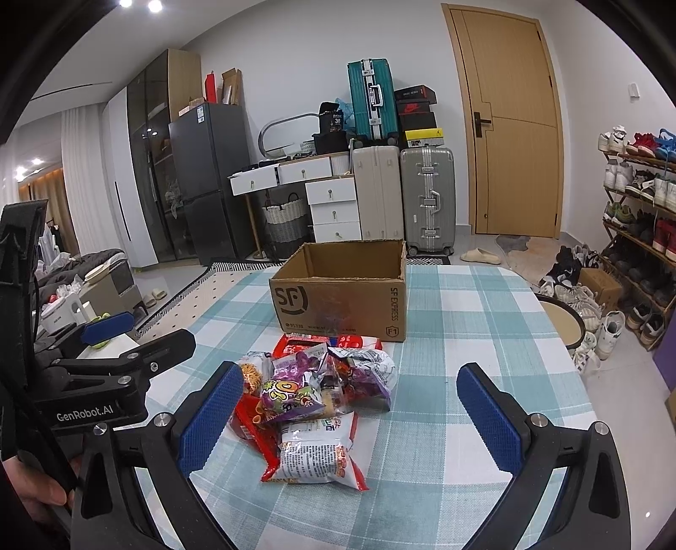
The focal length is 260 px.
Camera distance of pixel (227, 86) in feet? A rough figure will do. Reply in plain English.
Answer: Around 6 feet.
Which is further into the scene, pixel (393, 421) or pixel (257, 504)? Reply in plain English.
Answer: Looks like pixel (393, 421).
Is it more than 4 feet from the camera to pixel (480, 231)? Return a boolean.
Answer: true
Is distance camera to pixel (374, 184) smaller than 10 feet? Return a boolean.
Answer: true
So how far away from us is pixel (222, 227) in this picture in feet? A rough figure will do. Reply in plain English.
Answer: It's 7 feet away.
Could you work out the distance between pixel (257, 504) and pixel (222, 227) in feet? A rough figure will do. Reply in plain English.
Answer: It's about 8 feet.
